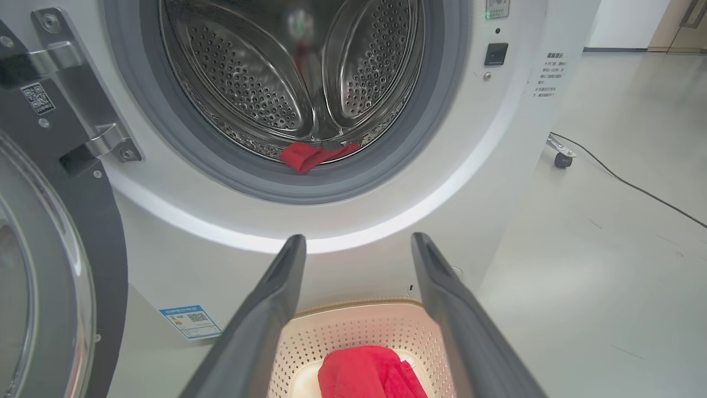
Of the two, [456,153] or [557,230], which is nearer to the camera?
[456,153]

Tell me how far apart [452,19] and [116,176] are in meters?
0.360

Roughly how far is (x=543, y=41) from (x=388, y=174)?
0.198 meters

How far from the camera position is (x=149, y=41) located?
22.4 centimetres

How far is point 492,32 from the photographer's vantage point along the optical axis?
24.7 cm

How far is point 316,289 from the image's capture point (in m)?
0.428

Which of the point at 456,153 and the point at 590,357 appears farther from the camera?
the point at 590,357

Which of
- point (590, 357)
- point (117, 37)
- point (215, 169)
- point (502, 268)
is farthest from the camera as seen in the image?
point (502, 268)

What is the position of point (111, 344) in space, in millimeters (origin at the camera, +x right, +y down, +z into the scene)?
(-209, 131, 229)

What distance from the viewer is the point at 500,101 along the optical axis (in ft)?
0.952

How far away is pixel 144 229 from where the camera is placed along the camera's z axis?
1.011ft

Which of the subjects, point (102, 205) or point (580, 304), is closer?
point (102, 205)

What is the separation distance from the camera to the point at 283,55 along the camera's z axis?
20.79 inches

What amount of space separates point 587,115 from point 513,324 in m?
1.274

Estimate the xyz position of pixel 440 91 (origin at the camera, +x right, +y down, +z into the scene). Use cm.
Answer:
(9.1, -10.5, 27.4)

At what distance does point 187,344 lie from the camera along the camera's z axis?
487 mm

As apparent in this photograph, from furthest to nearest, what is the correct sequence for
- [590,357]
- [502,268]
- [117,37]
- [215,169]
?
[502,268]
[590,357]
[215,169]
[117,37]

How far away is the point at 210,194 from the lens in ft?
1.038

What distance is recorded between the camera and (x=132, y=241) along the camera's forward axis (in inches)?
12.46

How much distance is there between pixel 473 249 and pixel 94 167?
1.558 ft

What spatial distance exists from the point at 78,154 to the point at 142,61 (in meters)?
0.093

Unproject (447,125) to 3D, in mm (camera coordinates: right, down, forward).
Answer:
(108, -78, 304)

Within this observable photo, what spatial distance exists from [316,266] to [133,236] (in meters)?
0.227
